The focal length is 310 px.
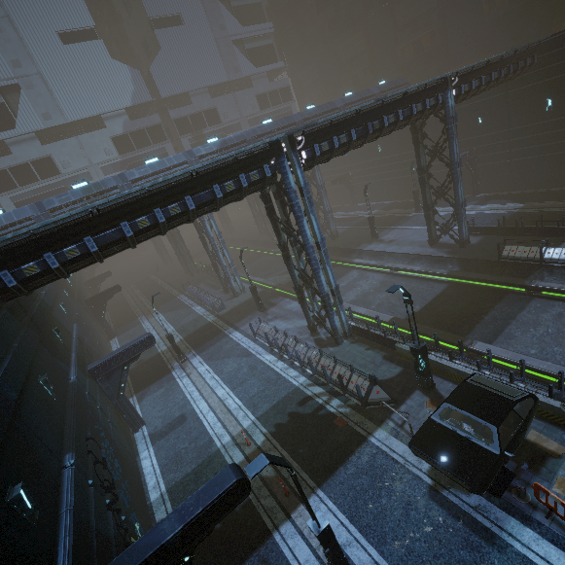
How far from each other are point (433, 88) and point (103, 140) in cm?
4332

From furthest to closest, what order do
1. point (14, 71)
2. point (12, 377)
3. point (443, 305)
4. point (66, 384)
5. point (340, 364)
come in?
point (14, 71)
point (443, 305)
point (340, 364)
point (66, 384)
point (12, 377)

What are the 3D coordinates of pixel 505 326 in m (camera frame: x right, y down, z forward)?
(12.38, 2.46, 17.52)

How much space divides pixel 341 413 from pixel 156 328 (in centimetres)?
2321

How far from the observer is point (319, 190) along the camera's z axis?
34920mm

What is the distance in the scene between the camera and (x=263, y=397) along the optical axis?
1717 centimetres

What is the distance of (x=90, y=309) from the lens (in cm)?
3130

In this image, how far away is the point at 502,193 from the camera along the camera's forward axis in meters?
32.7

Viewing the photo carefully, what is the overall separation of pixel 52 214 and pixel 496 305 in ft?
99.1

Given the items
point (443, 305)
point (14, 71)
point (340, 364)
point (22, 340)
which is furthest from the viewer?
point (14, 71)

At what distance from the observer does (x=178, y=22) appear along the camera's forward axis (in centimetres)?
4751

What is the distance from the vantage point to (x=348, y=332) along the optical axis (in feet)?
63.0

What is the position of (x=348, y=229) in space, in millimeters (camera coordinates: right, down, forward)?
(8265, -6649, 39390)

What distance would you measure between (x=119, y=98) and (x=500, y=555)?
57.5m

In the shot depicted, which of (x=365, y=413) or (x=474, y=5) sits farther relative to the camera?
(x=474, y=5)

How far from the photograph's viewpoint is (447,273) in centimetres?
2298

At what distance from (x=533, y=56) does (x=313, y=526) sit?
35877mm

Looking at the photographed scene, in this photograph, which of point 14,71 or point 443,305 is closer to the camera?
point 443,305

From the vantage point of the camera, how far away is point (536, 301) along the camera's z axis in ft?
60.5

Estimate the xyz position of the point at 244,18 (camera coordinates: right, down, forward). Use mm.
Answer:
(-6389, -44004, 53050)

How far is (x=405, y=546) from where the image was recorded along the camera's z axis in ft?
30.5

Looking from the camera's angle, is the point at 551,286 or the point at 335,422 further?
the point at 551,286

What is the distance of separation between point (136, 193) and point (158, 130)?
3931cm
